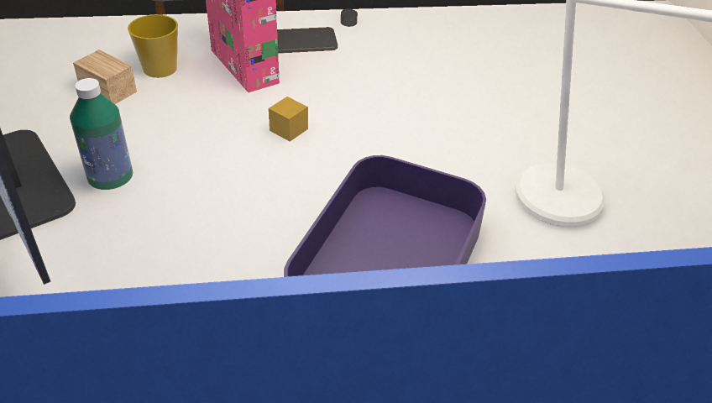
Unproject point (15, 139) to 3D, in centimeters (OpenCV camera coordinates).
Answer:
(-52.0, -9.4, 110.5)

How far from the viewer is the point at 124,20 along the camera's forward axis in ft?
4.604

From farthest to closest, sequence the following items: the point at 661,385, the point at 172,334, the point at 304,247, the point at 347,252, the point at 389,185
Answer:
the point at 389,185
the point at 347,252
the point at 304,247
the point at 661,385
the point at 172,334

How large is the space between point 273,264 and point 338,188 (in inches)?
5.28

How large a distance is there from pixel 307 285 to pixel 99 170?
53.8 centimetres

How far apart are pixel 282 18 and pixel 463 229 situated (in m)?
0.656

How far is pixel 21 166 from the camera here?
106.0cm

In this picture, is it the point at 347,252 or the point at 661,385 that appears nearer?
the point at 661,385

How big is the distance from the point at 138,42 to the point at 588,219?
0.772 m

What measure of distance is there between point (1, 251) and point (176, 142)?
303 millimetres

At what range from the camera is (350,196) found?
1026mm

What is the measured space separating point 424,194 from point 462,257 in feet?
0.574

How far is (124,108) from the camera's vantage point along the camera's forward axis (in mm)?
1191

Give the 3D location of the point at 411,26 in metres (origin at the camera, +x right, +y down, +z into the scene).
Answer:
(0.110, -0.345, 1.425)

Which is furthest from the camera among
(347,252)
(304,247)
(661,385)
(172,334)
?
(347,252)

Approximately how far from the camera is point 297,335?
0.632 meters

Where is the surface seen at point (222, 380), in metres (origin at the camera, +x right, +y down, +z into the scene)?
(-0.123, 0.164, 0.664)

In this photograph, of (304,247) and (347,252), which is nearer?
(304,247)

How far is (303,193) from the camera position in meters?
1.053

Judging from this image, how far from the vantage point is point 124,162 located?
1.036m

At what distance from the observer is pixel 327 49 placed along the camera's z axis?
1343 mm

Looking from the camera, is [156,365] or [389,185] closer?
[156,365]

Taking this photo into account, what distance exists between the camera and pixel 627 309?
0.667m
